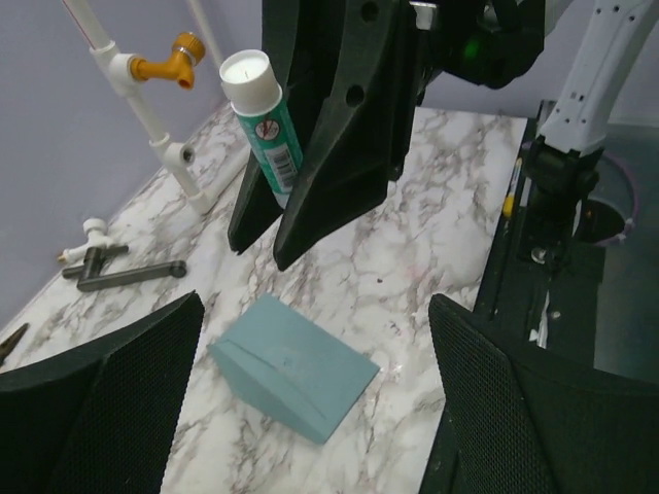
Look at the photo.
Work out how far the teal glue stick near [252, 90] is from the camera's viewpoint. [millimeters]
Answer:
Somewhere near 138 millimeters.
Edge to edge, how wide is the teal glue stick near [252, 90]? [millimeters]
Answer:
Just about 18 millimeters.
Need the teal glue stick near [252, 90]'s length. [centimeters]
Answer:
Estimated 5.7 centimeters.
